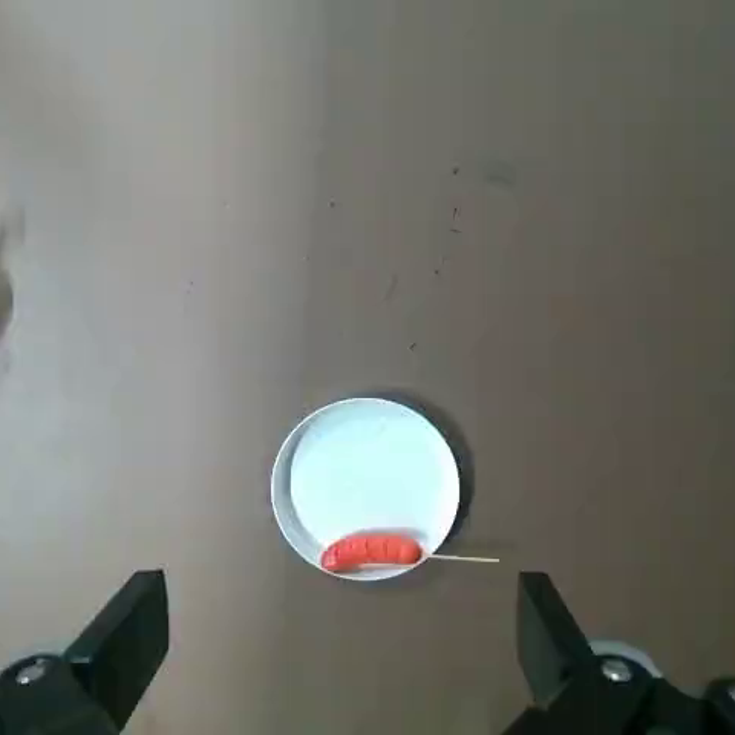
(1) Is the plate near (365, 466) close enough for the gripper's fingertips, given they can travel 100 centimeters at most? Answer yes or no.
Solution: Yes.
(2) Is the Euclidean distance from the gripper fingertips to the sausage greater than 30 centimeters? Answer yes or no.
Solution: Yes.
